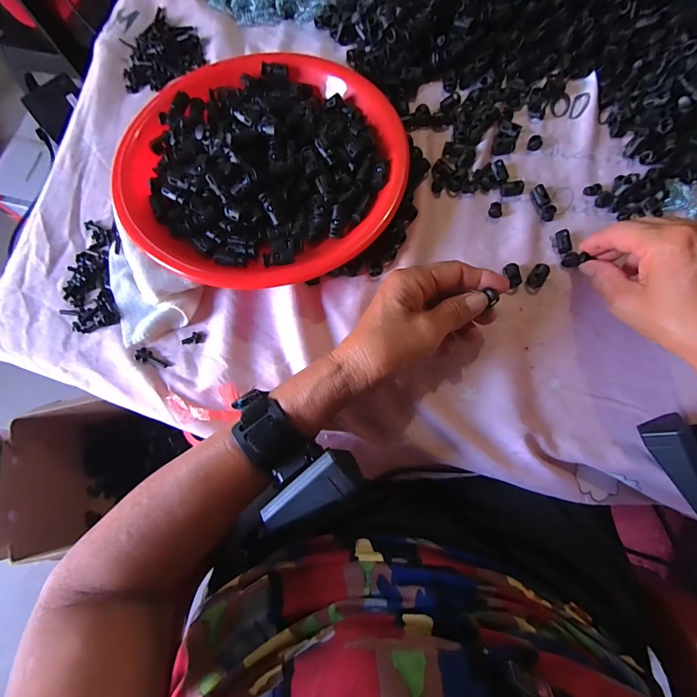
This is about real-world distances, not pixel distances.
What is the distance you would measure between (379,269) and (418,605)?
0.841ft

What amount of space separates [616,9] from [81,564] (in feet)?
2.105

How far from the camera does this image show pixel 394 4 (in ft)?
1.215

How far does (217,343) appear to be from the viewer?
322mm

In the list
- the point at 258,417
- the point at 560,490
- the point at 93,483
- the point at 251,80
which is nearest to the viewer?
the point at 258,417

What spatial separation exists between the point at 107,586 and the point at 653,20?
650 mm

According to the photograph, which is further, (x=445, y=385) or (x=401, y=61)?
(x=401, y=61)

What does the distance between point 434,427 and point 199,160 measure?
11.86 inches

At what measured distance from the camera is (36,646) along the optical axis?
7.94 inches

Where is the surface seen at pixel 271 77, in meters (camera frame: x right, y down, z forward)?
(-0.077, -0.270, 0.370)

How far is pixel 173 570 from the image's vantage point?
251 millimetres

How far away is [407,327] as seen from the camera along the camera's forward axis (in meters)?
0.247

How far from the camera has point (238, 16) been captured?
40.6 centimetres

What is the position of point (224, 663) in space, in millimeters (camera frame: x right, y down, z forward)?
(-85, 218, 256)

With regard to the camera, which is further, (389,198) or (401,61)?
(401,61)

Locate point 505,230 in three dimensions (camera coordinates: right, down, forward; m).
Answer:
(0.148, -0.111, 0.348)

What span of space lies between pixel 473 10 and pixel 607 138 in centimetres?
18.5

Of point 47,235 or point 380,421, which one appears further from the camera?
point 47,235

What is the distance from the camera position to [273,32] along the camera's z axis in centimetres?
40.7

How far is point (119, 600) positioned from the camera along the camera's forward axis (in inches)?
8.60

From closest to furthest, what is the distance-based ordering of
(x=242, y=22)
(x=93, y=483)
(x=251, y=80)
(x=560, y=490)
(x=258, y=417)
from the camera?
(x=258, y=417), (x=560, y=490), (x=251, y=80), (x=242, y=22), (x=93, y=483)

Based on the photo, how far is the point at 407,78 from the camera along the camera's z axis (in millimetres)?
374

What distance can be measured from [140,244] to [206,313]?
76 millimetres
